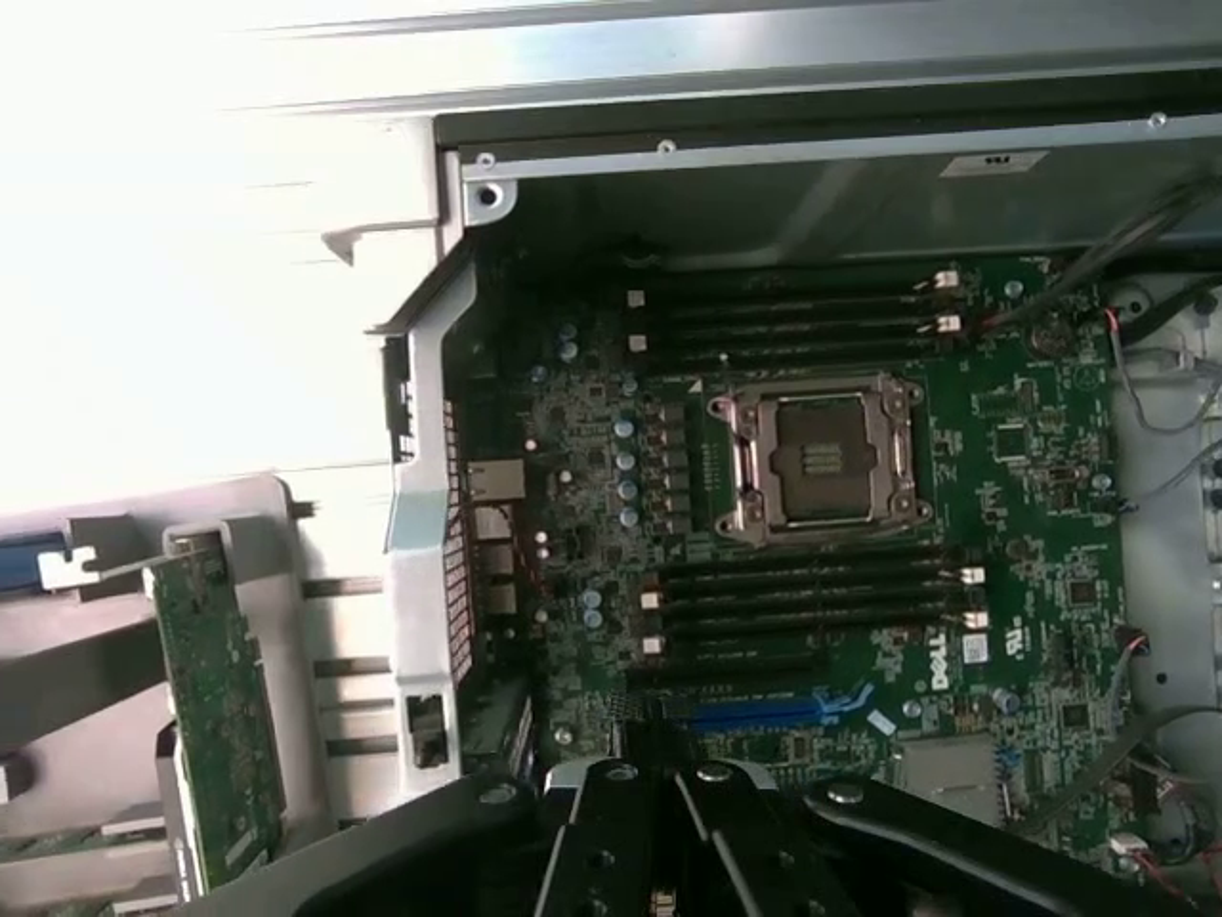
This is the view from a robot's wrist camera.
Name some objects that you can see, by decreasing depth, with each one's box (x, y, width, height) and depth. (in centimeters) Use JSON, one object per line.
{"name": "black cable", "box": [1102, 245, 120, 38], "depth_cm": 36.6}
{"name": "black cable", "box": [1121, 273, 101, 75], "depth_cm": 36.6}
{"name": "black cable", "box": [1149, 783, 67, 84], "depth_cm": 35.4}
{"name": "green circuit board card", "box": [456, 258, 669, 567], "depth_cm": 35.2}
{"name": "silver CPU socket", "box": [708, 373, 224, 173], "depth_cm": 35.2}
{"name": "green motherboard", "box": [451, 258, 674, 567], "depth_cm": 35.1}
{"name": "black cable", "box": [1012, 705, 210, 130], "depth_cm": 35.1}
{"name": "black cable", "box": [1106, 634, 43, 96], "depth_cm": 34.5}
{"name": "green motherboard", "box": [149, 535, 135, 359], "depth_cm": 30.9}
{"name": "black cable", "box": [983, 174, 239, 160], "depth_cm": 27.3}

